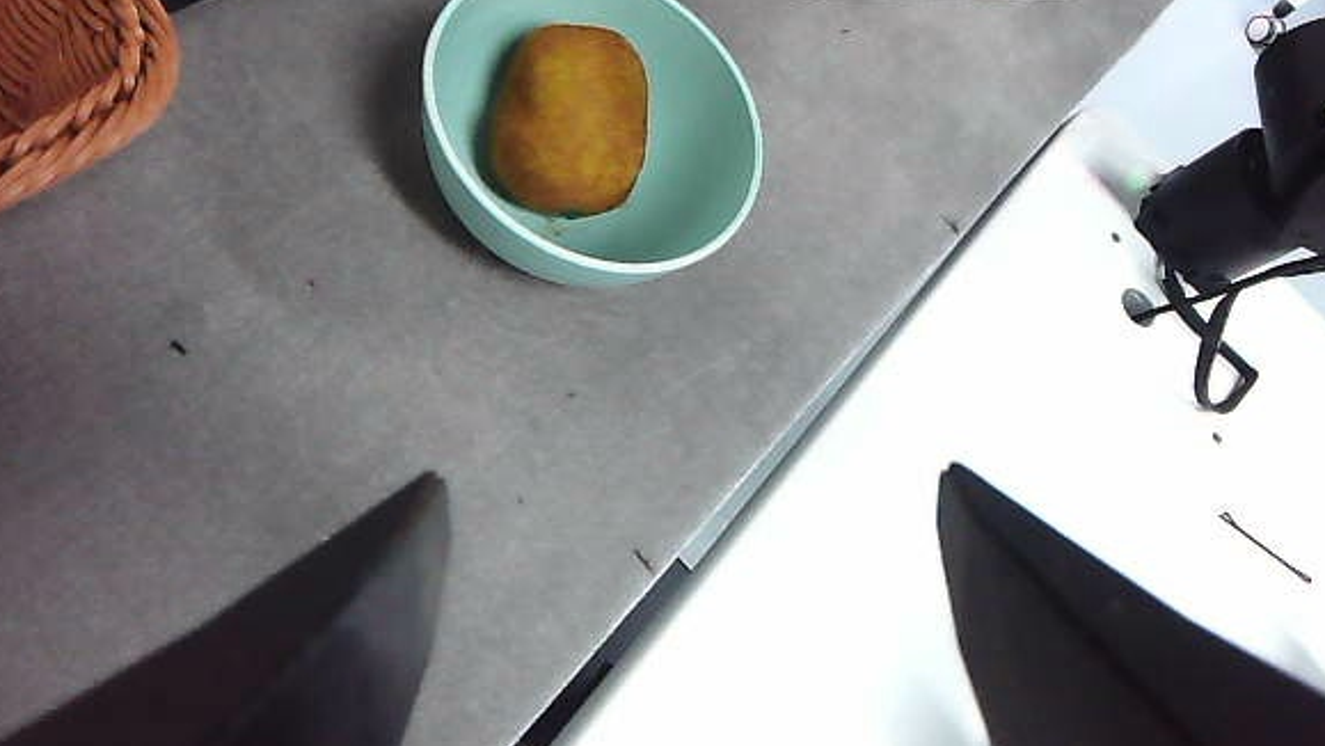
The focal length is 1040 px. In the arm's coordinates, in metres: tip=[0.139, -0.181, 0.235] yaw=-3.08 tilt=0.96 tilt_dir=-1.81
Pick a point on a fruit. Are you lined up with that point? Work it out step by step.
Fruit: pixel (568, 115)
Spot straight below the gripper: (405, 721)
Error right in the image ~ 0.019 m
Error up in the image ~ 0.183 m
Image right, in the arm's axes = (cos(yaw), sin(yaw)) = (cos(-3.08), sin(-3.08)) = (-0.998, -0.062)
Image up, in the arm's axes = (-sin(yaw), cos(yaw)) = (0.062, -0.998)
Move = error right * image right + error up * image up = 0.019 * (-0.998, -0.062) + 0.183 * (0.062, -0.998) = (-0.008, -0.184) m
Target = tip + move = (0.139, -0.181) + (-0.008, -0.184) = (0.131, -0.365) m
Distance to move = sqrt((-0.008)**2 + (-0.184)**2) = 0.184 m
Lined up (within 0.02 m)? 0.184 >= 0.02, so no
